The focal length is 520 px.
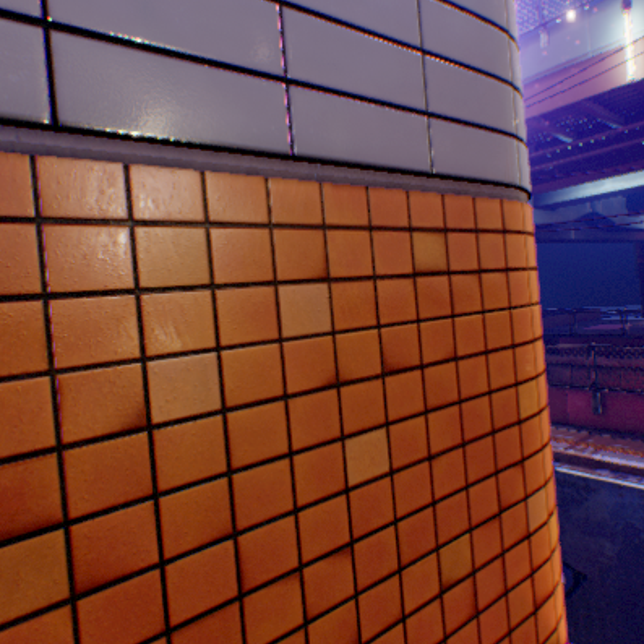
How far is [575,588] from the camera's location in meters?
6.96

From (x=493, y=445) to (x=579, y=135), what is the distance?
63.5 ft

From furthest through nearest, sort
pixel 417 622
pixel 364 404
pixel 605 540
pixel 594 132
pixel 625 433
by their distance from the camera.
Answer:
pixel 594 132, pixel 625 433, pixel 605 540, pixel 417 622, pixel 364 404

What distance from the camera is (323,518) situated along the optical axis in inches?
74.2

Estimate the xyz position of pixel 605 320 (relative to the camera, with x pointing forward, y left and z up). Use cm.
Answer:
(4165, -2414, 14)

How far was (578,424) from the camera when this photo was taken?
44.3 ft

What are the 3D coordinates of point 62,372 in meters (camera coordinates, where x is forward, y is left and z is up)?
(1.43, 0.66, -0.13)

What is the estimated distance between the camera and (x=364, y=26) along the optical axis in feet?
6.65

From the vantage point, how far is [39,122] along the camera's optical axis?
1397 mm

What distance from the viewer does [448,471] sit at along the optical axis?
2.27 m

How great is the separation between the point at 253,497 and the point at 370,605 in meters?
0.71

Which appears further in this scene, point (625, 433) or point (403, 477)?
point (625, 433)

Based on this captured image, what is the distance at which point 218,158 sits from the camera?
66.7 inches

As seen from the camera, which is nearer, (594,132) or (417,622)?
(417,622)

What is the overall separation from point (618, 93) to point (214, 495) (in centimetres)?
1787

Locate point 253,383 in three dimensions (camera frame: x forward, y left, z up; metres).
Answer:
(1.73, 0.21, -0.20)

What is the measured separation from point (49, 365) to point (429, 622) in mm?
1788

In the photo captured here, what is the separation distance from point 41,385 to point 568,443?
515 inches

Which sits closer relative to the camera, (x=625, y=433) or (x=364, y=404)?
(x=364, y=404)

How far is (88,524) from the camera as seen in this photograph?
1460mm

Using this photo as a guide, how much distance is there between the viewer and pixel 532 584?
2621mm

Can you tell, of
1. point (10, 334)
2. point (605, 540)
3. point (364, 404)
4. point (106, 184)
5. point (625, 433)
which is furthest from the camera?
point (625, 433)

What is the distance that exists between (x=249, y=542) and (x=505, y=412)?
1414mm
